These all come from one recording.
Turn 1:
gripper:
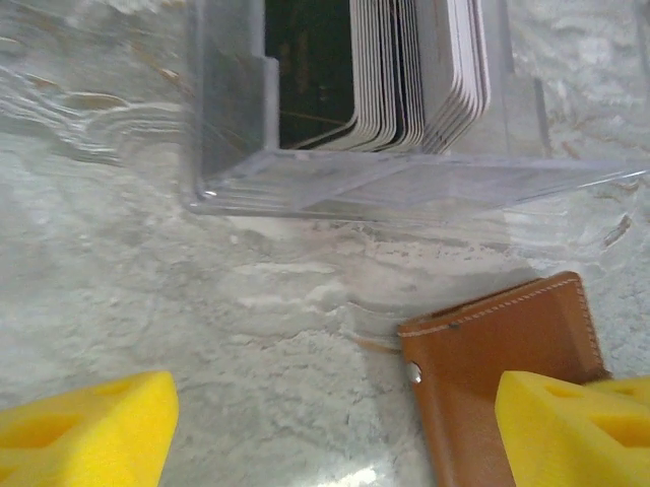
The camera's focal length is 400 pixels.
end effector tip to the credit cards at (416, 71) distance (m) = 0.08
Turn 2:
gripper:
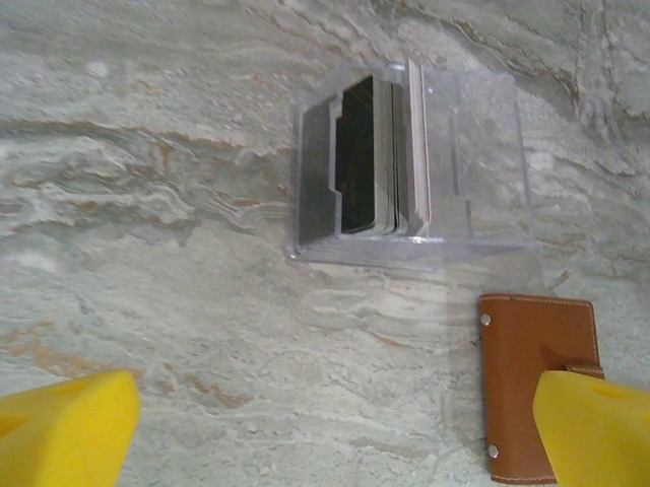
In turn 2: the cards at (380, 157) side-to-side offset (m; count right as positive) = +0.02
